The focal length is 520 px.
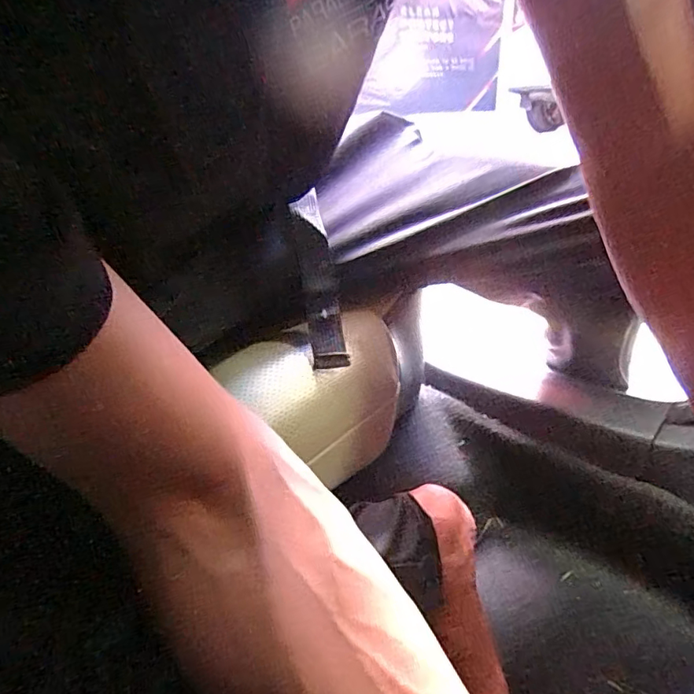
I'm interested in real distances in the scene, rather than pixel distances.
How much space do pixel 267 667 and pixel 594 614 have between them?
44.8 centimetres

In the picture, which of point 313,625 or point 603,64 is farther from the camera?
point 603,64

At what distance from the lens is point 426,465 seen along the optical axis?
0.549 metres

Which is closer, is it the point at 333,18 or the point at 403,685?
the point at 403,685

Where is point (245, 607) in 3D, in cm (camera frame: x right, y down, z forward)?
(-3.8, 9.8, 19.3)

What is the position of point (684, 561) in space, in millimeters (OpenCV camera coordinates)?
(320, 203, 488)

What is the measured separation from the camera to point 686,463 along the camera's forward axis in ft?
1.545

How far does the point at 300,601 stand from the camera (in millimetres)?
200

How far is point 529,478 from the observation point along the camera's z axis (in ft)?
1.884

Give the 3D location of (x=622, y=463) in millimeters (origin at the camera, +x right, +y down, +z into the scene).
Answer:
(275, 116, 514)

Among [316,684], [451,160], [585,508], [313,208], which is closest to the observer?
[316,684]

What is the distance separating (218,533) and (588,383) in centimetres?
50.7

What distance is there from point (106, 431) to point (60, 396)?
0.020 metres

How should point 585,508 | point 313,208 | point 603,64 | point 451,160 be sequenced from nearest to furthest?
1. point 603,64
2. point 313,208
3. point 451,160
4. point 585,508

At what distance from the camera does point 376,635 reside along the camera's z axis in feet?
0.670

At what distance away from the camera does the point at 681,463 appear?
0.475 m

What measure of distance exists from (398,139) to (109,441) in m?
0.411

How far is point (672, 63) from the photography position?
254 mm

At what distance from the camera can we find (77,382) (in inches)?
7.50

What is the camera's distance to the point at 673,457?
480 millimetres

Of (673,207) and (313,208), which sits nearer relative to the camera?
(673,207)

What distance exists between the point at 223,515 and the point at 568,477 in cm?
45.6

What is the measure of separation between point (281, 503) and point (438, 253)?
28.8 centimetres
